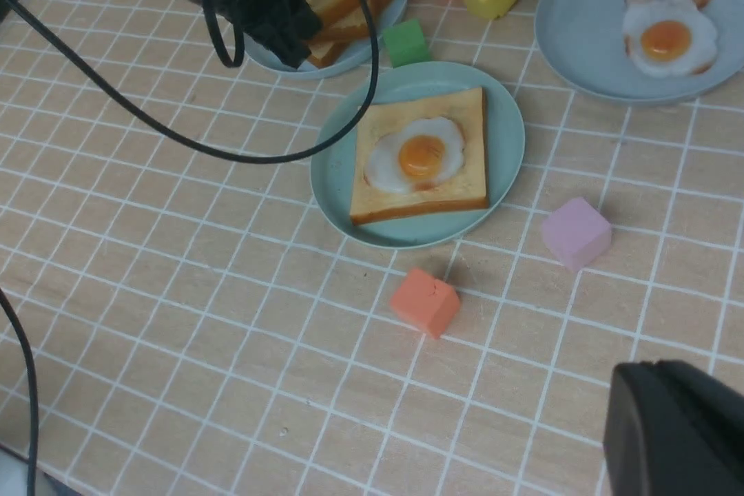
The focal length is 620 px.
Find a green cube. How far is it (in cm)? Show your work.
Location: (406, 49)
Endpoints: (387, 51), (424, 38)
Span in the image = √((424 − 387)² + (51 − 38)²) = 39 px
Physical span ≈ 3.6 cm
Distance = focal length × physical span ÷ span in the image = 620 × 3.6 ÷ 39 = 57.2 cm
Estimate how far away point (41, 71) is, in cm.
78.0
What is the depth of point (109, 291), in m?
0.59
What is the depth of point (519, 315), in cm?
46.6
